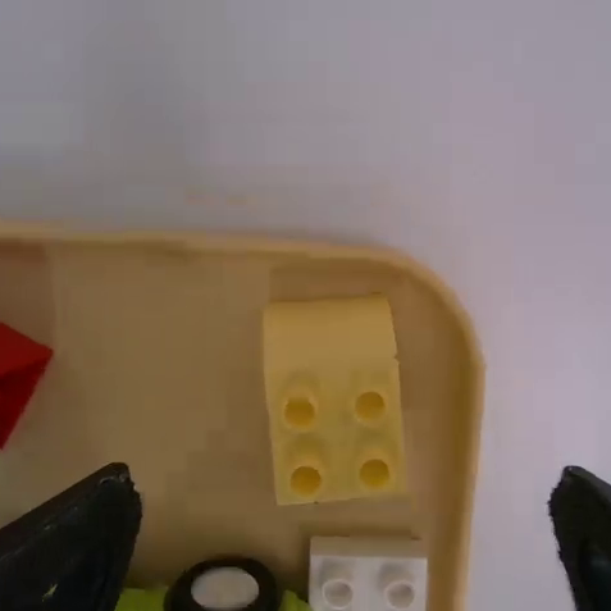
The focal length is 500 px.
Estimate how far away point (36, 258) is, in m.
0.134
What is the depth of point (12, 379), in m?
0.122
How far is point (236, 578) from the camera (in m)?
0.127
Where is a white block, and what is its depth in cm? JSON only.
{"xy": [368, 578], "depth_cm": 13.4}
